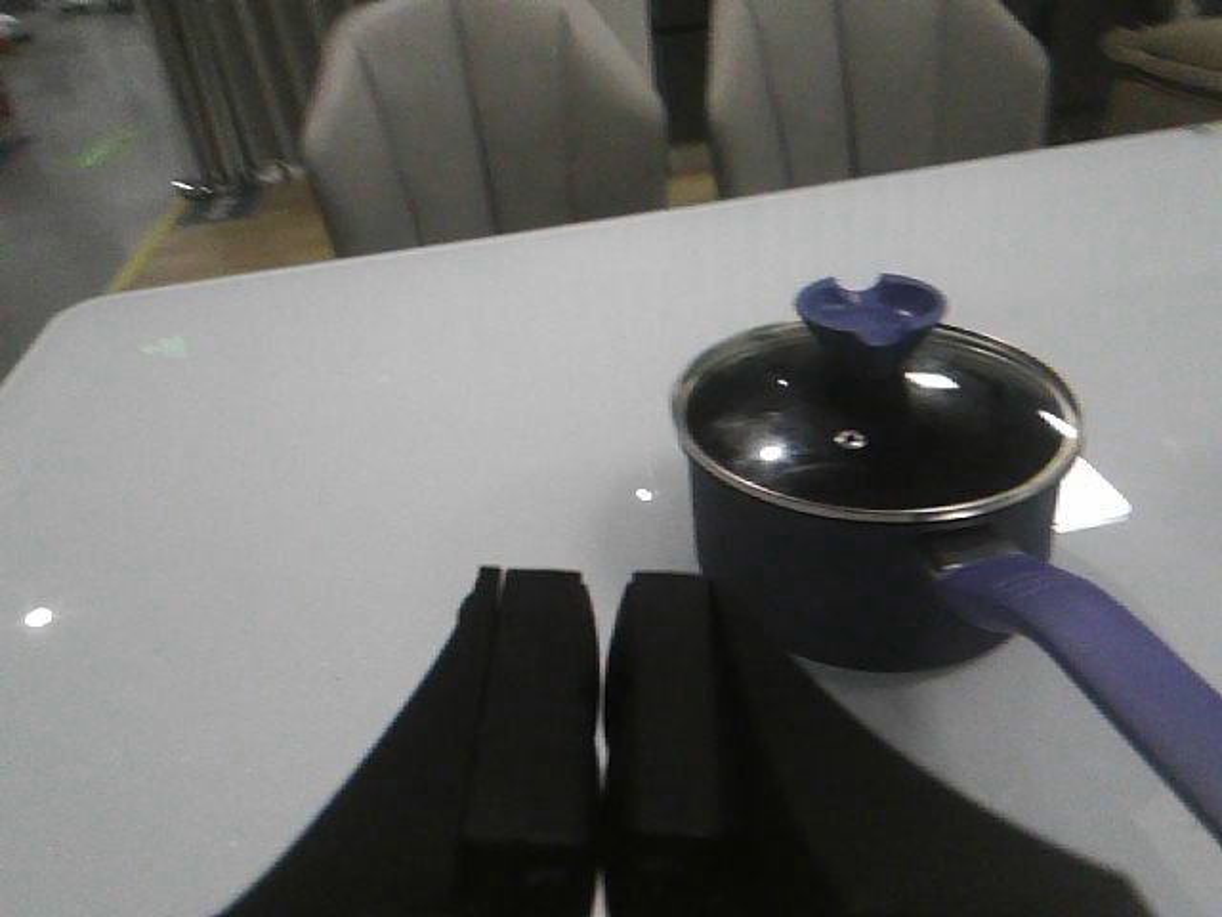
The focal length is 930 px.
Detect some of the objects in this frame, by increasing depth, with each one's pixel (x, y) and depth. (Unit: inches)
black pot with lid: [1177, 717], 9.7 in
white paper: [1087, 499], 19.0 in
gray chair: [428, 121], 51.6 in
gray chair: [802, 92], 52.8 in

